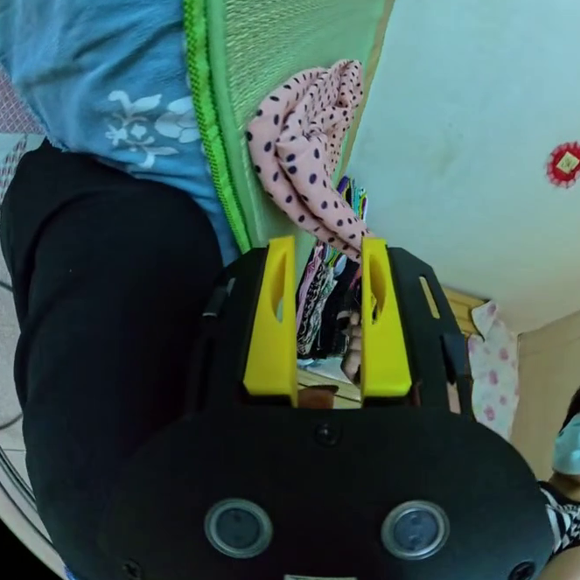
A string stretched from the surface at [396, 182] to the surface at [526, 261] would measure 1.41 m.
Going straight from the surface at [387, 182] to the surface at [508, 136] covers 0.85 m.
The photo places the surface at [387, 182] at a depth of 1.49 m.
